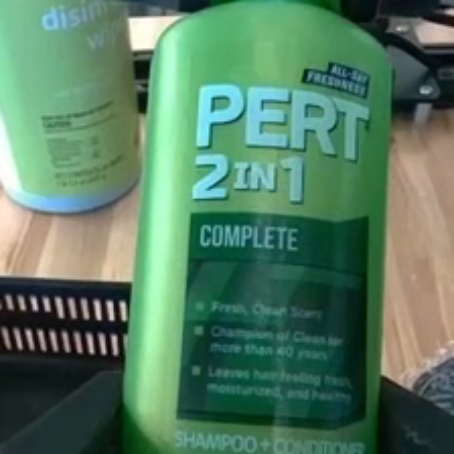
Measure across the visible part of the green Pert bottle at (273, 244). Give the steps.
True size ≈ 3.5 cm
Opposite edges: (139, 240), (384, 248)
Apparent size = √((384 - 139)² + (248 - 240)²) = 245 px
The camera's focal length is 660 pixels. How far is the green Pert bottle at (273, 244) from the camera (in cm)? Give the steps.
Distance from the camera = focal length · true size / apparent size = 660 · 3.5 / 245 = 9.4 cm
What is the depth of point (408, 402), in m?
0.093
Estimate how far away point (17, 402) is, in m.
0.358
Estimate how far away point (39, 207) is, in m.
0.464
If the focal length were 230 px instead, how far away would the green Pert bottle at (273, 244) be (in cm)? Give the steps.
Distance from the camera = focal length · true size / apparent size = 230 · 3.5 / 245 = 3.3 cm
